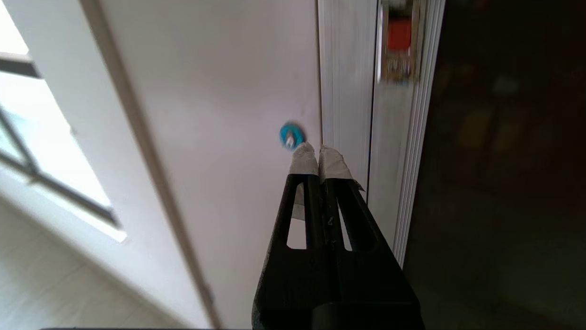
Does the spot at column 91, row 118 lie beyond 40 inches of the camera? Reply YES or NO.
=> NO
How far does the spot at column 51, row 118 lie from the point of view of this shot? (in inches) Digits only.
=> 44.3
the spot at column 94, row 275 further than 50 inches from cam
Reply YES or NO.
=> YES
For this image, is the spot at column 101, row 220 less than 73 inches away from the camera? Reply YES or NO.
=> YES
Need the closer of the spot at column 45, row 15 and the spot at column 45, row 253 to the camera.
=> spot at column 45, row 15
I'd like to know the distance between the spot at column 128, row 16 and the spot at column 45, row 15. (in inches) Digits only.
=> 10.0
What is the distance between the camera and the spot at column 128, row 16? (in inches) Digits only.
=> 23.7
